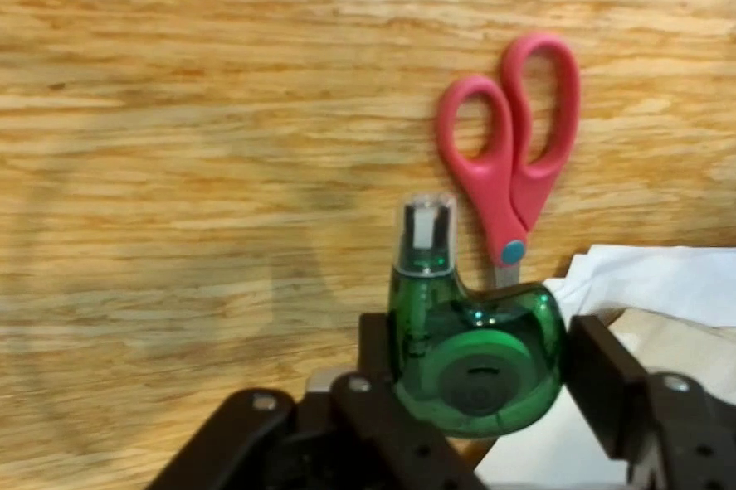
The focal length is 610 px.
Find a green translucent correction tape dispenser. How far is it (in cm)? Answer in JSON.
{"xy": [477, 347], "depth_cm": 15.5}
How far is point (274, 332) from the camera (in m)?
0.21
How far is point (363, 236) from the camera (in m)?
0.20
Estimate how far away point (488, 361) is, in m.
0.16
